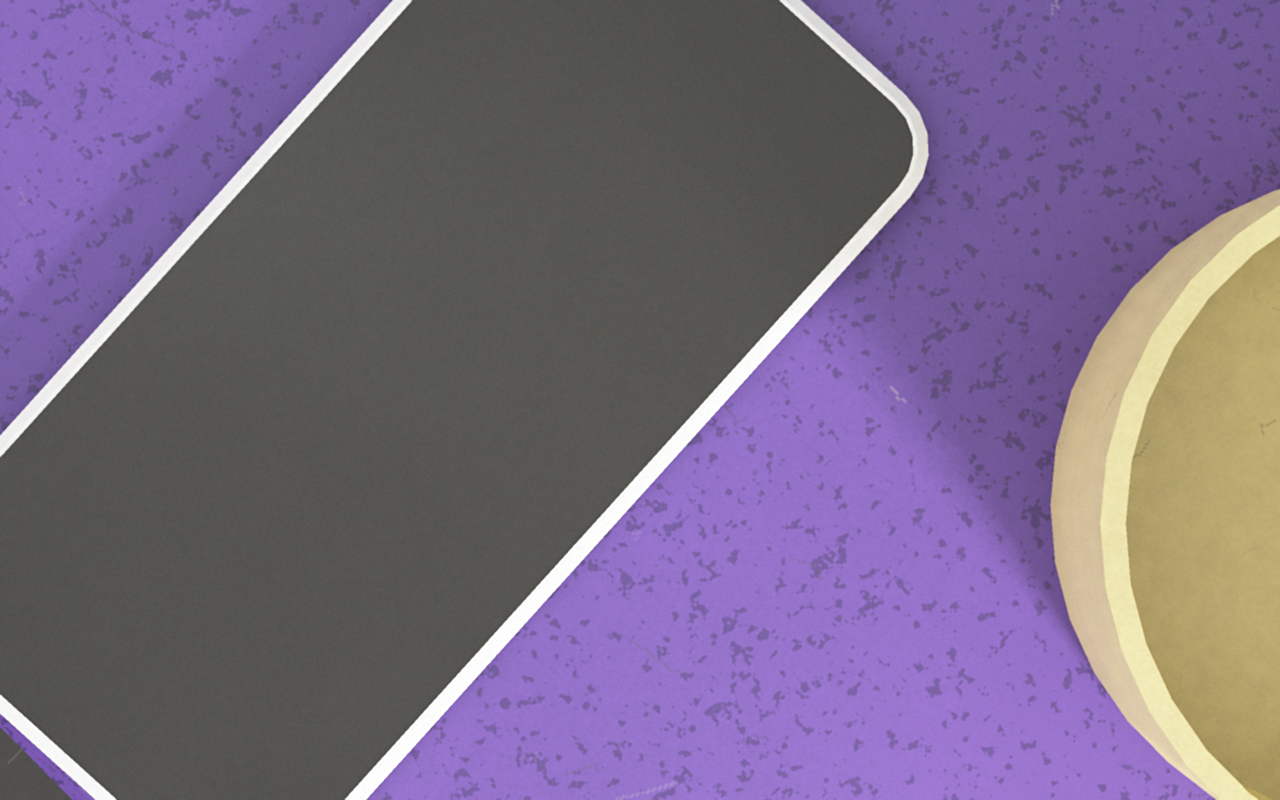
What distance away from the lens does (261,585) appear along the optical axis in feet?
2.29

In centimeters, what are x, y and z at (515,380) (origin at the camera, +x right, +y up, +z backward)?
(-1.7, 0.3, -69.8)

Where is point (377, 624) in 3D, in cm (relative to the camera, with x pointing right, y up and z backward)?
(-3.5, -3.0, -69.8)

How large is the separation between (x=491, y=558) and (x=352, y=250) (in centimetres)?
4.5

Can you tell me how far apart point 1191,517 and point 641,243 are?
0.271 ft

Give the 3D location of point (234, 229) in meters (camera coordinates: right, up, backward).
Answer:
(-0.054, 0.023, -0.698)

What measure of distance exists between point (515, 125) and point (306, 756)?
3.49 inches

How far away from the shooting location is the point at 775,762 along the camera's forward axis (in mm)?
707

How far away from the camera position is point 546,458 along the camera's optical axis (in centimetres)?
69.8

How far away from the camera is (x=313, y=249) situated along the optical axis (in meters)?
0.70

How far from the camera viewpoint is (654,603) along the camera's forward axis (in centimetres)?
70.6

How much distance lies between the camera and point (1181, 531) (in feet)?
2.30

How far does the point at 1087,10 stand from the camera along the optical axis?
0.71 m

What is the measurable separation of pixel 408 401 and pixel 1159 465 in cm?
10.1

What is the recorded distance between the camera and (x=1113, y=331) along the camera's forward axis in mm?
686

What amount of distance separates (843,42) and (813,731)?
9.3cm

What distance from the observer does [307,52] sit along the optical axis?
70.6cm

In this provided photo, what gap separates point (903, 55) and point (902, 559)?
68mm
